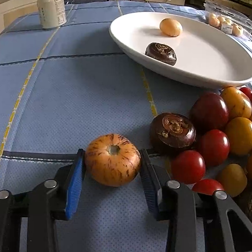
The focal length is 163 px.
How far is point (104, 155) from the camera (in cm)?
10.4
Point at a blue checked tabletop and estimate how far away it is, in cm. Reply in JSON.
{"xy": [72, 96], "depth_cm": 18.0}
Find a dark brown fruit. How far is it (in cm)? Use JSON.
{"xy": [160, 53], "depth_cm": 18.5}
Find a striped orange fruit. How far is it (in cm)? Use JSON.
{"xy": [113, 159], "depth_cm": 10.2}
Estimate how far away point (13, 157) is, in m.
0.128
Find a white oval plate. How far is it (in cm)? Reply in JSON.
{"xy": [212, 64], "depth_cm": 22.0}
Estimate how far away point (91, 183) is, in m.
0.117
